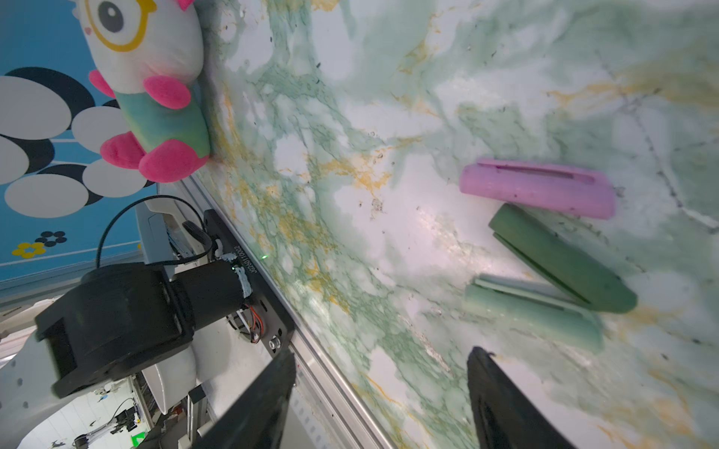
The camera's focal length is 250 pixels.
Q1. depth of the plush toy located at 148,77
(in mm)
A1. 226 mm

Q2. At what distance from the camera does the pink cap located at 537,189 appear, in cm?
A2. 10.6 cm

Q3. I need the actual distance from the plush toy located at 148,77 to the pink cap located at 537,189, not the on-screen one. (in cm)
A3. 31.7 cm

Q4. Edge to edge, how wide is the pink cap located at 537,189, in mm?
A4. 18 mm

